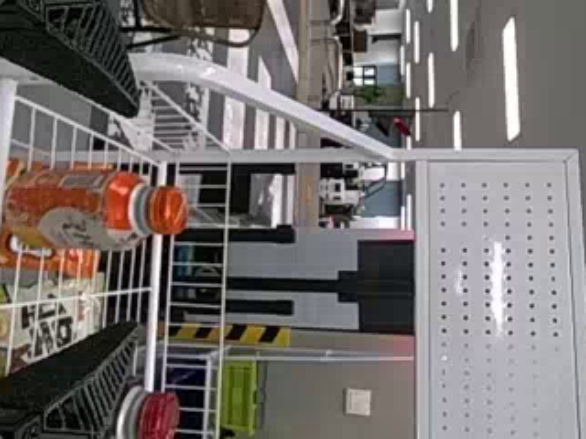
what depth is pixel x=339, y=344 at
Answer in m. approximately 2.09 m
Is pixel x=277, y=52 or pixel x=405, y=375 the nearer one? pixel x=405, y=375
What's the distance to pixel x=365, y=269 from the camera position (m)? approximately 1.48 m
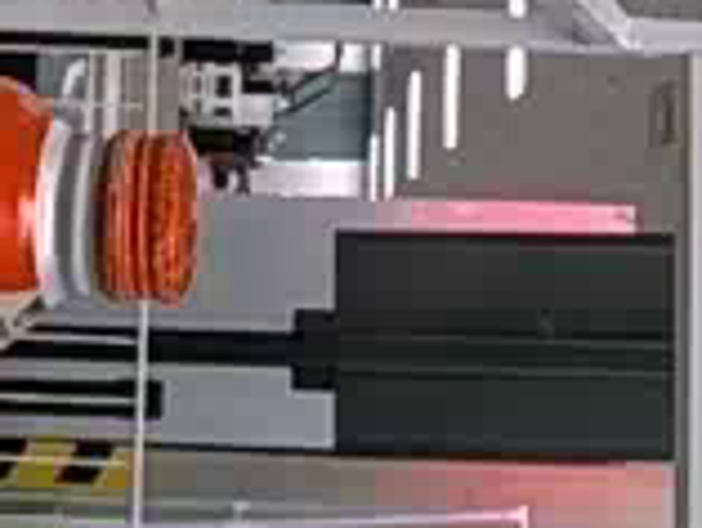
what depth is pixel x=87, y=503 at
Answer in m. approximately 2.00 m
Is pixel x=225, y=234 or pixel x=279, y=6 the nearer one? pixel x=279, y=6
What's the distance to pixel x=194, y=476 from the camera position (m)? approximately 2.07 m
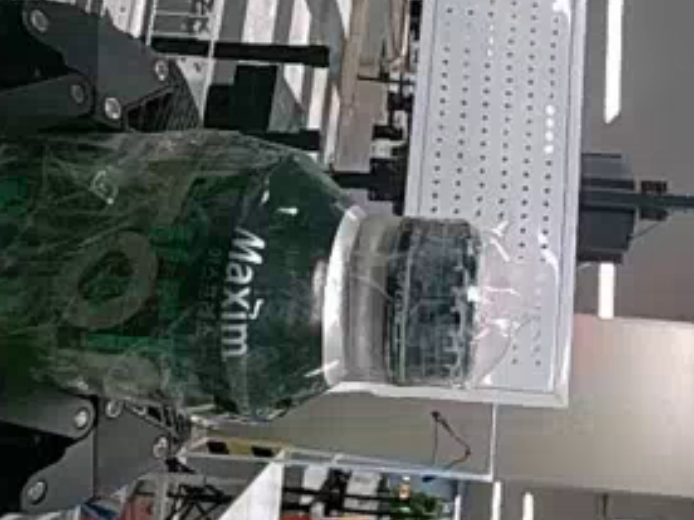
what depth is pixel x=154, y=214 at
Answer in m. approximately 0.11 m
What's the distance to pixel x=36, y=327 from the camera position (m)? approximately 0.11 m
